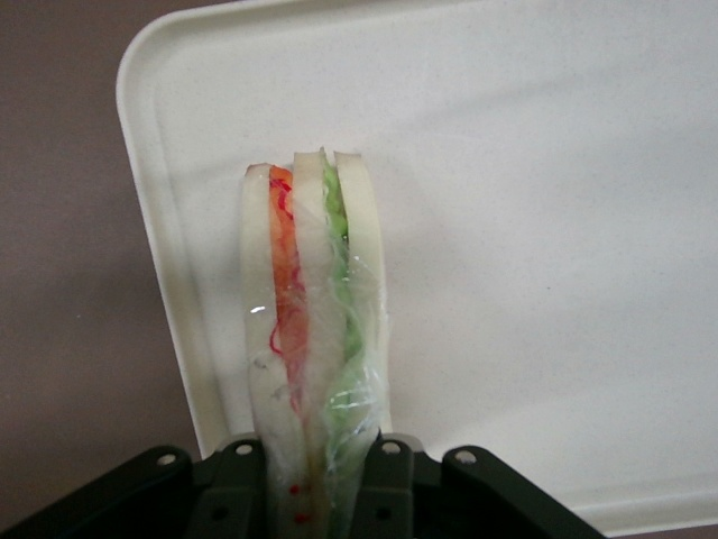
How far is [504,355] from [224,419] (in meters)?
0.142

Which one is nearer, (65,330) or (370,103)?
(370,103)

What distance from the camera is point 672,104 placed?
0.627 ft

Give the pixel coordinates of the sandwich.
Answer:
[312, 337]

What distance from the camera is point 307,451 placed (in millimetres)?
117

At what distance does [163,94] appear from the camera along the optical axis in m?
0.187

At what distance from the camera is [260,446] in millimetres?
121

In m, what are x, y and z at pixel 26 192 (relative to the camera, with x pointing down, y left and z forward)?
(-0.038, 0.154, 0.199)

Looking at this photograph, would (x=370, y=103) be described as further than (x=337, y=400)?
Yes

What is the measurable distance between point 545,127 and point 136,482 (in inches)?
7.83

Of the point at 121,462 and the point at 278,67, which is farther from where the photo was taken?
the point at 121,462

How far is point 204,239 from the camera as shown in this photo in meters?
0.200

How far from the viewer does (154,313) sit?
21.0cm

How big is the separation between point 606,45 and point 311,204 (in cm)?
14.7

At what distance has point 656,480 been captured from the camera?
22.5 centimetres

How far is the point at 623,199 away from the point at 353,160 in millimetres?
126

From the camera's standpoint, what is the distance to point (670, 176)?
0.646 feet

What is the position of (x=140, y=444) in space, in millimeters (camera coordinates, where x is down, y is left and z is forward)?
(87, 114, 223)
